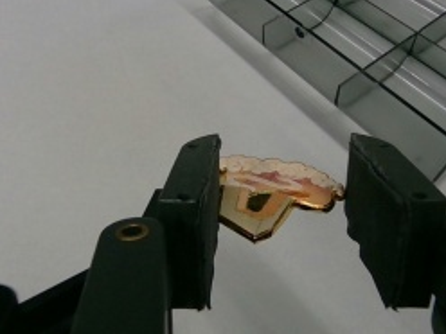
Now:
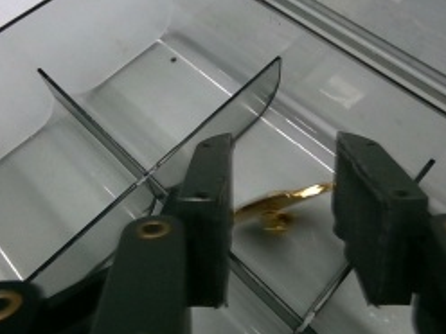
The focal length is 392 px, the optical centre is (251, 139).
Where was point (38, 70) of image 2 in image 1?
out of view
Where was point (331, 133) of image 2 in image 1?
out of view
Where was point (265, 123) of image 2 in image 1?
out of view
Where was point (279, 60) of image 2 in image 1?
out of view
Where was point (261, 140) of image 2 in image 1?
out of view
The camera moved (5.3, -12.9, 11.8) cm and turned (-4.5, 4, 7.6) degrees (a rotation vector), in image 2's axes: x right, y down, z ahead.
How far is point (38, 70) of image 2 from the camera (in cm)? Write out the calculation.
In image 1: out of view, so can't triangulate
Depth ≈ 13.4 cm
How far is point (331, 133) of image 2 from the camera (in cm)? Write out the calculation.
In image 1: out of view, so can't triangulate
Depth ≈ 14.5 cm
